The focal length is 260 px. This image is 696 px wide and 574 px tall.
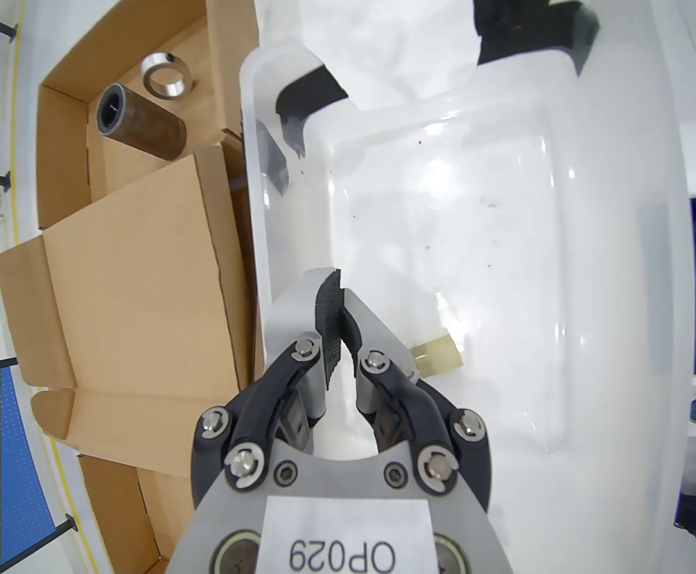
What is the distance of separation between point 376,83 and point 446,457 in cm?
26.7

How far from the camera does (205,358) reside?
0.228 metres

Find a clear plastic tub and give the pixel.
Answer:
[253,162]

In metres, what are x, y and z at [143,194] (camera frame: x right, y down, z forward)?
(-0.176, -0.089, 0.230)

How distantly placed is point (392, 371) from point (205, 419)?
0.058 metres

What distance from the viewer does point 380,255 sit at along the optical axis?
22.0 centimetres

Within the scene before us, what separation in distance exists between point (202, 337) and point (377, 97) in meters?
0.256

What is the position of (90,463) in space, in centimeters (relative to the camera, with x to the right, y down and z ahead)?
(-31.7, 22.2, 30.7)

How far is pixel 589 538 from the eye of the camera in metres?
0.175

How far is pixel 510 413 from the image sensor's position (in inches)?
7.61

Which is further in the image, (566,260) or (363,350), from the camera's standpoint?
(566,260)

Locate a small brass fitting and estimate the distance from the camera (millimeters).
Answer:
(437, 355), 204 millimeters

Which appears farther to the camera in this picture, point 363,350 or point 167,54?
point 167,54

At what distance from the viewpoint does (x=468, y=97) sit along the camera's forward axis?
7.59 inches

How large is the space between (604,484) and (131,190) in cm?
46.6

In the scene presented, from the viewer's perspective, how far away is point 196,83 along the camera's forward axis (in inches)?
11.04

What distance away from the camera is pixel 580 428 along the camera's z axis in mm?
178

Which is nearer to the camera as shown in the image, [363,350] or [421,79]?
[363,350]

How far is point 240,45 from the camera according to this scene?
21.8cm
